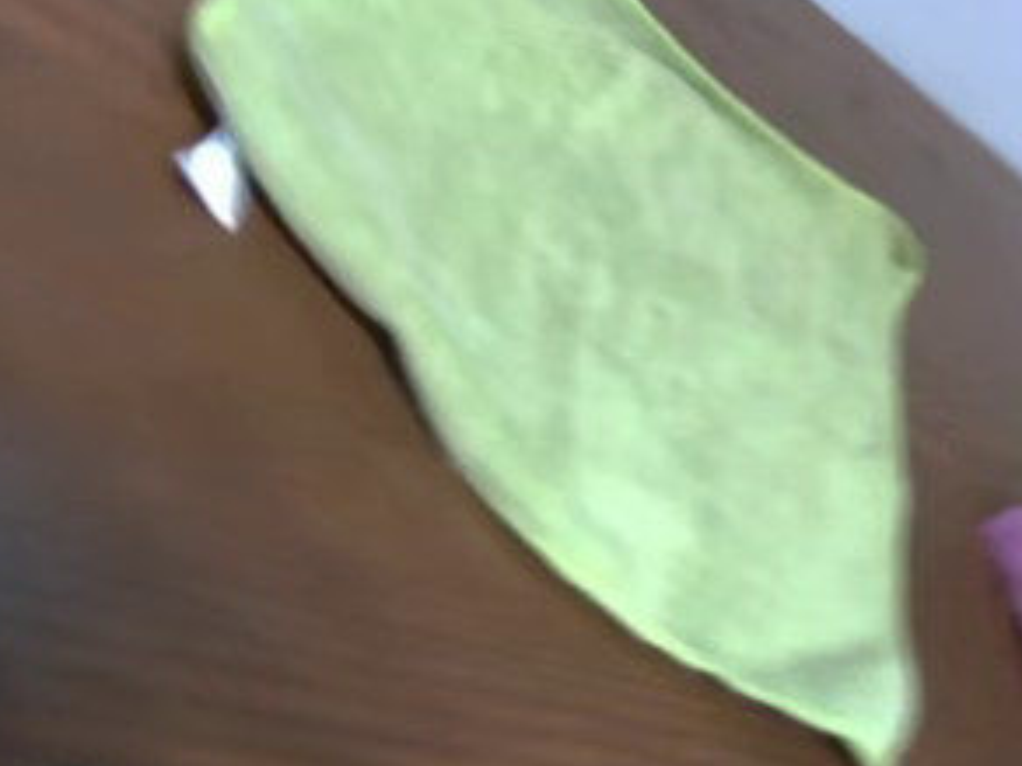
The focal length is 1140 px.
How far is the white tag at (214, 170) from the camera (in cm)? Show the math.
Real span ≈ 2.3 cm
Opposite edges: (198, 140), (244, 222)
Apparent span = √((244 - 198)² + (222 - 140)²) = 94 px
Depth = focal length · real span / apparent span = 1140 · 2.3 / 94 = 27.9 cm
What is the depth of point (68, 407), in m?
0.23
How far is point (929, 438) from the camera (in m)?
0.53
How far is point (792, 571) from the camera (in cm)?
39.4
